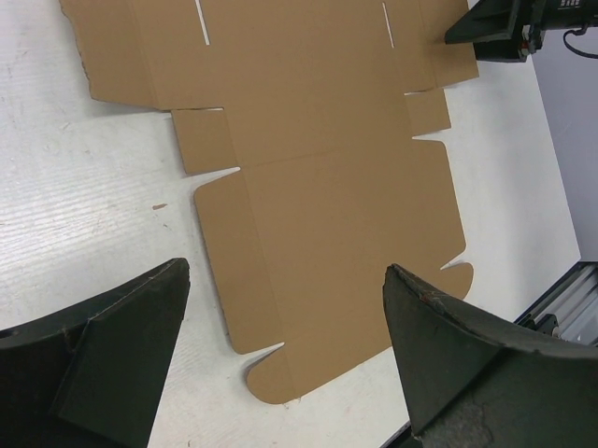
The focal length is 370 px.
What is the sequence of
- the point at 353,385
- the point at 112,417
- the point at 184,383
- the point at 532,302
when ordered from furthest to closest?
the point at 532,302, the point at 353,385, the point at 184,383, the point at 112,417

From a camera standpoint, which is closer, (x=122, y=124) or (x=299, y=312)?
(x=122, y=124)

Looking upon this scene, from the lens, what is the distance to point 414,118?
0.490 metres

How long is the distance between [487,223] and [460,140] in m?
0.134

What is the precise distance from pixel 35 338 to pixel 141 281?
0.146ft

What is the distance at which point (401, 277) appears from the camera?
4.84 inches

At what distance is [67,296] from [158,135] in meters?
0.150

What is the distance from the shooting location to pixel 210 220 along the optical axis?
1.117ft

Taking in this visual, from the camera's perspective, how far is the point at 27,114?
0.273 metres

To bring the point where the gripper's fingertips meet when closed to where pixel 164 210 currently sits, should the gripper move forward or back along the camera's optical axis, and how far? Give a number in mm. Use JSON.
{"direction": "forward", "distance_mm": 171}

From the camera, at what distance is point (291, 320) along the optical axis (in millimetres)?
377

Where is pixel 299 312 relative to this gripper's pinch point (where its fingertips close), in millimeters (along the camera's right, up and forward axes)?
(8, -70, 233)

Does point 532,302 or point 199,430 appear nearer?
point 199,430

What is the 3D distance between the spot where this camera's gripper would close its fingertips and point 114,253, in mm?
207

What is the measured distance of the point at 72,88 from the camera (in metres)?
0.290

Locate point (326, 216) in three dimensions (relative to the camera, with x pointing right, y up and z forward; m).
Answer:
(0.033, 0.013, 0.408)

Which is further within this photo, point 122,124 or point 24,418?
point 122,124

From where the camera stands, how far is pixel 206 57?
34.8 centimetres

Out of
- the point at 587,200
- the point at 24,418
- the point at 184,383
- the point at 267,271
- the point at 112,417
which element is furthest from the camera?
the point at 587,200

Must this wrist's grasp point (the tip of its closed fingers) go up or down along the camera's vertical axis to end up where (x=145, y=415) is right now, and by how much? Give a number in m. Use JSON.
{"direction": "down", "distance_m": 0.039}

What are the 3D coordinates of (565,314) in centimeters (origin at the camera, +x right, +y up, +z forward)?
(49.7, -15.9, 67.1)

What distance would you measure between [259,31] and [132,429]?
381mm

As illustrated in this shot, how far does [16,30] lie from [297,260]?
0.988 ft

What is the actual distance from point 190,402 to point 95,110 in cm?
26.1

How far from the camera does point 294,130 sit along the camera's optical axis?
0.393 metres

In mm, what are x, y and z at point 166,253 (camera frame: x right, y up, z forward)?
(-113, -22, 319)

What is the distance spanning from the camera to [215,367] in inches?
13.17
